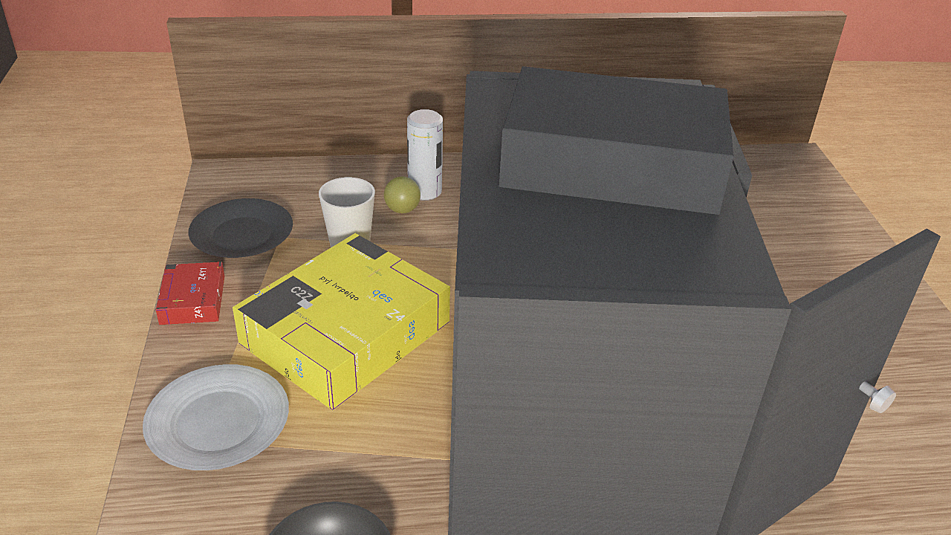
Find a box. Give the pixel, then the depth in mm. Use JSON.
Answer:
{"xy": [190, 293], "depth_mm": 1158}

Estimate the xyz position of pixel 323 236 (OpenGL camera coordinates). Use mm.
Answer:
(-221, 45, -1310)

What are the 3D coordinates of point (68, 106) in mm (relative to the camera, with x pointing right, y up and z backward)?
(-1437, 568, -3174)

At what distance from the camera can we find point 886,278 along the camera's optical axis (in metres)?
0.756

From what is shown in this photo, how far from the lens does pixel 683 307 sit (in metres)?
0.694

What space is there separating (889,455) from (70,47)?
3.404 meters

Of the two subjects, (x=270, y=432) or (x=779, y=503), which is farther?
(x=270, y=432)

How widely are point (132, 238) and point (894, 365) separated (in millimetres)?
2103

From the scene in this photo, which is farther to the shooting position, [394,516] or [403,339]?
[403,339]

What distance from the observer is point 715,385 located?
74.5cm

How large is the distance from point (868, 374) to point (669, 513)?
23.4 centimetres

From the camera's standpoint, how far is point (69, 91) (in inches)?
128.52

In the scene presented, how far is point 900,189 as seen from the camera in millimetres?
2939

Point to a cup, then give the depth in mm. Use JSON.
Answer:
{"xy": [347, 216], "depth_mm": 1204}

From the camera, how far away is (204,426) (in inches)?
39.86

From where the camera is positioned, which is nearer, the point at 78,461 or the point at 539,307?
the point at 539,307

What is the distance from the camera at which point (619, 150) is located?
76.9cm

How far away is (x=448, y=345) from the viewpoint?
44.72 inches

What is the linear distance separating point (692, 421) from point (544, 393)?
0.132 m
